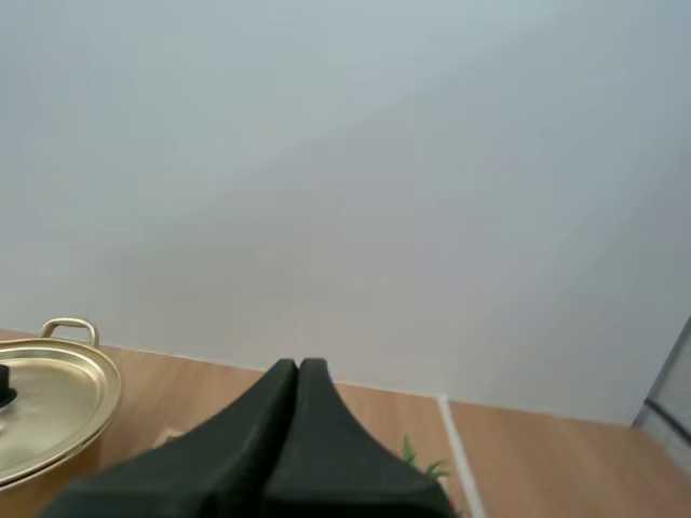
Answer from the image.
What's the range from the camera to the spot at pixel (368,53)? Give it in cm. Approximately 39.3 cm.
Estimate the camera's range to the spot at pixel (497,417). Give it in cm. The spot at pixel (497,417) sits about 51.7 cm away.
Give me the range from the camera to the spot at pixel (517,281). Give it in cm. 47.7 cm, roughly.
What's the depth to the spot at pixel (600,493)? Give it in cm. About 42.3 cm from the camera.
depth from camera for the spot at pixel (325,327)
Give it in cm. Maybe 50.7 cm.
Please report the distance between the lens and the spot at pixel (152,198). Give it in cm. Its depth is about 45.3 cm.
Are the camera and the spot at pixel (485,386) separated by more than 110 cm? Nope.
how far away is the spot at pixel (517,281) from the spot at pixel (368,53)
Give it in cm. roughly 29.2 cm
